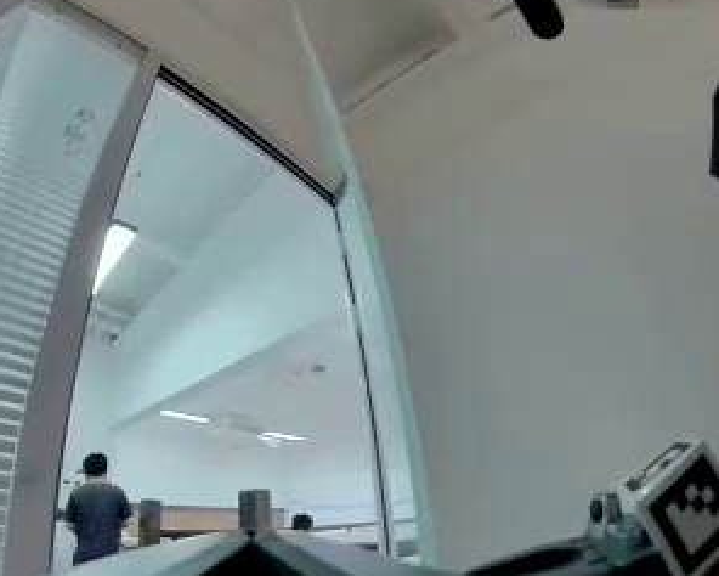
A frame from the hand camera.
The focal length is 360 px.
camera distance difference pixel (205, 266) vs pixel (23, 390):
277cm.
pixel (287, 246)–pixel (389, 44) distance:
160cm.
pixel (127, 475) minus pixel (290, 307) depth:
87cm.
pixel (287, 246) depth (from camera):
258cm.
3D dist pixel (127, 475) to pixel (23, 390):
408cm.
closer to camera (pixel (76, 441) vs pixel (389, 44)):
Pixel (389, 44).
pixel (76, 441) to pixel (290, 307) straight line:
302cm.
